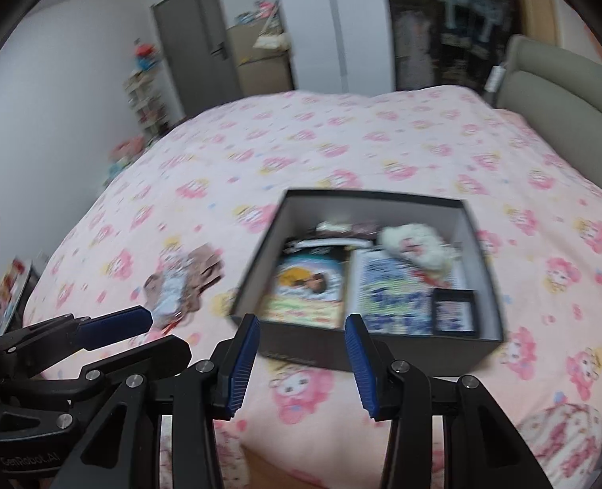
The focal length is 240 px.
Q: How far does the camera sit from the spot at pixel (304, 309), in inches? Leave out the unit.
A: 12.0
Q: How much deeper does the spot at pixel (137, 207) sit in the image than the spot at pixel (437, 287), in inches? Leave out the unit.
A: 11.7
Q: Let me know the depth of the spot at pixel (435, 163). [inches] Leave out the unit.
A: 22.0
Q: Distance of the spot at pixel (109, 133) from the lens, in inches? Leave out the unit.
A: 61.1
